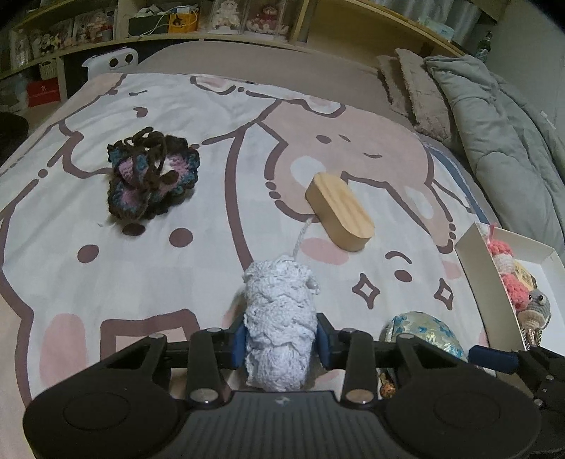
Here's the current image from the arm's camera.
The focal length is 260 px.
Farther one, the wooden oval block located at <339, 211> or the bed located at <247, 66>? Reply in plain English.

Measured from the camera, the farther of the wooden oval block located at <339, 211> and the bed located at <247, 66> is the bed.

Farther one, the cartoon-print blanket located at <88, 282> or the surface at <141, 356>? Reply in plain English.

Measured from the camera, the farther of the cartoon-print blanket located at <88, 282> and the surface at <141, 356> is the cartoon-print blanket located at <88, 282>.

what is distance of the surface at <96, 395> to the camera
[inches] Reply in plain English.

The depth of the surface at <96, 395> is 2.0 in.

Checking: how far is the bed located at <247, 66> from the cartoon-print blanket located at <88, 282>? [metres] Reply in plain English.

The distance separating the bed located at <247, 66> and the cartoon-print blanket located at <88, 282> is roughly 0.630 m.

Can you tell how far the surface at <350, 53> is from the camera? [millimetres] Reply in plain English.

The camera sees the surface at <350, 53> at a depth of 913 mm.

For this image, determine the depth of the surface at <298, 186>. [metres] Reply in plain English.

The surface at <298, 186> lies at roughly 0.278 m from the camera.

